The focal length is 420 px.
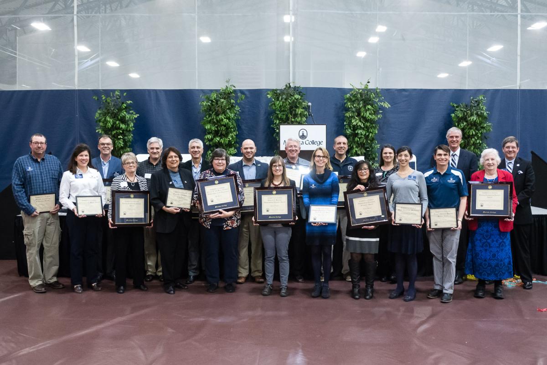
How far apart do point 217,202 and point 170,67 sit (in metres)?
4.27

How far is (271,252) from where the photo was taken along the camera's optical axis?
427cm

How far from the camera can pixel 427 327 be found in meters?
3.31

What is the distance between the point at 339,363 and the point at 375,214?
1.61 meters

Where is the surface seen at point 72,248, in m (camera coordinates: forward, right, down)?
(4.37, -2.08, 0.68)

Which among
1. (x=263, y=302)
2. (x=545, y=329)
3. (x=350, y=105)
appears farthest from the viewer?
(x=350, y=105)

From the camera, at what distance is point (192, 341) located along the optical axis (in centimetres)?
304

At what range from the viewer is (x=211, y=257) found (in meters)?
4.37

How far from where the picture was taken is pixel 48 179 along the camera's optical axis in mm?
4480

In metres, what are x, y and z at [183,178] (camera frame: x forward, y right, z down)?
(4.30, -0.92, -0.04)

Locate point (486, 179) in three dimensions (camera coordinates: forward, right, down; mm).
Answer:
(4168, 2104, -32)

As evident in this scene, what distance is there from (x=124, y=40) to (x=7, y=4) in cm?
214

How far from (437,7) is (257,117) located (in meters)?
3.80

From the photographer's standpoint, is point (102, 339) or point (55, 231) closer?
point (102, 339)

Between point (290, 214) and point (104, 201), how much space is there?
199 cm

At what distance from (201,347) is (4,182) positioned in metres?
5.86

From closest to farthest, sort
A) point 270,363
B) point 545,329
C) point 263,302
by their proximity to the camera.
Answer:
point 270,363 < point 545,329 < point 263,302

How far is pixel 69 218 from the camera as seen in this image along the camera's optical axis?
14.2 feet

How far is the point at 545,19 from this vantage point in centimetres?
751

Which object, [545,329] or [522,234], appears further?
[522,234]

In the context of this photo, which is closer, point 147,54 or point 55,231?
point 55,231

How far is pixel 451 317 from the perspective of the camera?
140 inches

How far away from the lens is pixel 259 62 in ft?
24.8
